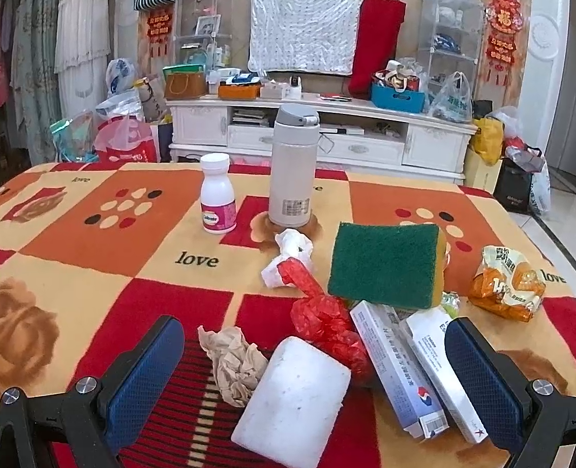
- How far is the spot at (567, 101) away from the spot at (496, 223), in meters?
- 4.067 meters
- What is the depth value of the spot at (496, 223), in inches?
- 19.6 inches
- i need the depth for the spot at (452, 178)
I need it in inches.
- 69.7 inches
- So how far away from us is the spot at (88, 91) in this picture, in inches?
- 73.9 inches
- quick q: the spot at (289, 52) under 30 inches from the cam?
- no
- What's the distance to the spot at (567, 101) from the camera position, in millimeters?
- 2503 millimeters
